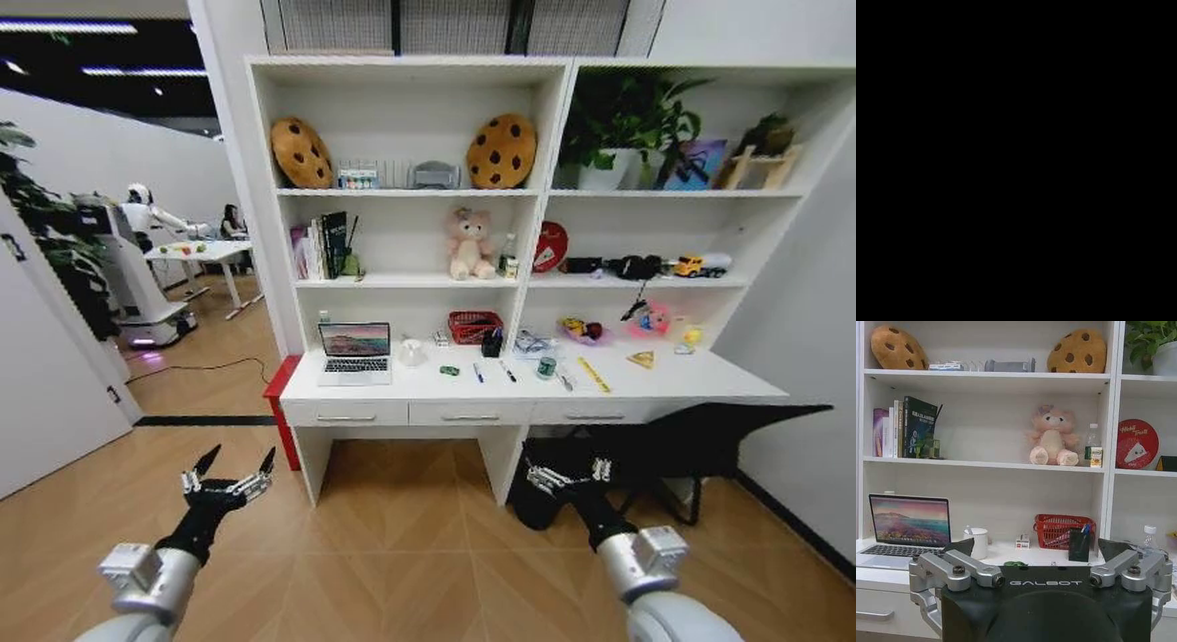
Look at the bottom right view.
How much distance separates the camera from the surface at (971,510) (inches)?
49.9 inches.
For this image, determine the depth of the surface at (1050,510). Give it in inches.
48.2 inches.
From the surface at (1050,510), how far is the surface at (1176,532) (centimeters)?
56.2 centimeters.
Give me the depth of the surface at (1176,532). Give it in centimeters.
112.4 centimeters.
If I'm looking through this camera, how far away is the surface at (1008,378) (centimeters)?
100.6 centimeters.
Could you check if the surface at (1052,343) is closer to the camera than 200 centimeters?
Yes.
